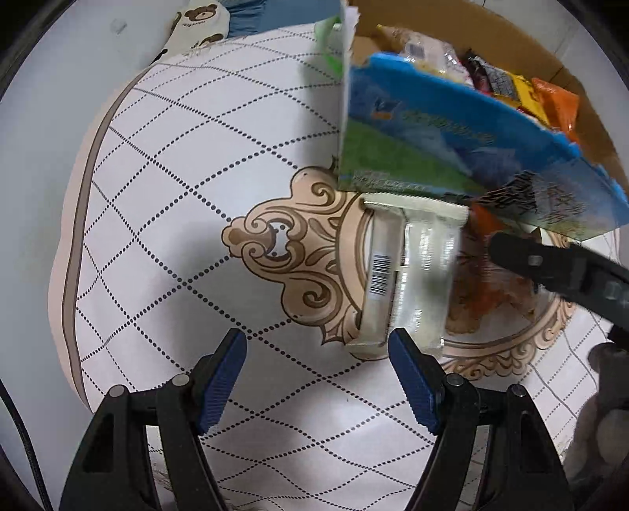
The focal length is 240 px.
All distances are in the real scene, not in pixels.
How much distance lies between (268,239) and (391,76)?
11.9cm

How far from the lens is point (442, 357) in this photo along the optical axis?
0.161m

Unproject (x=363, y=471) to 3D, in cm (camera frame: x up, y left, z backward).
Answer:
(-18.1, -4.3, -15.2)

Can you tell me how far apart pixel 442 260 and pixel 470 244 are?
0.041 m

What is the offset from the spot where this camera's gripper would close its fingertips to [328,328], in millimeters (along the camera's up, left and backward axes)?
(-8, -9, -29)

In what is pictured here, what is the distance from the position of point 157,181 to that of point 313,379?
0.636ft

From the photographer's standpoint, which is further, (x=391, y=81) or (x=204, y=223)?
(x=204, y=223)

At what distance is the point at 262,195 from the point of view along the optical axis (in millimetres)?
153

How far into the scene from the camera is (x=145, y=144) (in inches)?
6.16

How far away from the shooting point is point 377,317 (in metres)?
0.154

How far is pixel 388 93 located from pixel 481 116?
0.041 metres

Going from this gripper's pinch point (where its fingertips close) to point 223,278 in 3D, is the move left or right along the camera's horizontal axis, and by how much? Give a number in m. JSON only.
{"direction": "left", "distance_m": 0.061}

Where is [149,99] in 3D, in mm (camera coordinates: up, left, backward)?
(177, 176, -164)

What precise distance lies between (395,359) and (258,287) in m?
0.096

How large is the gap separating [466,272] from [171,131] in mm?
268

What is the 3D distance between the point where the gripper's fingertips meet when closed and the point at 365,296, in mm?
46

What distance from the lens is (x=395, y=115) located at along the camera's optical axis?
8.1 cm

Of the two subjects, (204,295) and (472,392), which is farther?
(204,295)

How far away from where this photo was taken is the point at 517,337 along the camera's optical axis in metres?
0.155

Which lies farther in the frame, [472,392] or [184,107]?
[184,107]

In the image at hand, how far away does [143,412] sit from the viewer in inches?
2.20

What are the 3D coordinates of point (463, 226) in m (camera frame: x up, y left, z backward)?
(0.030, -0.111, -0.154)

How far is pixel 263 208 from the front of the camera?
153mm

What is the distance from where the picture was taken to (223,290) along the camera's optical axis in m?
0.152

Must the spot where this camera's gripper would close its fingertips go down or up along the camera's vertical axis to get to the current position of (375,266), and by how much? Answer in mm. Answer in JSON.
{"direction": "up", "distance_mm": 35}
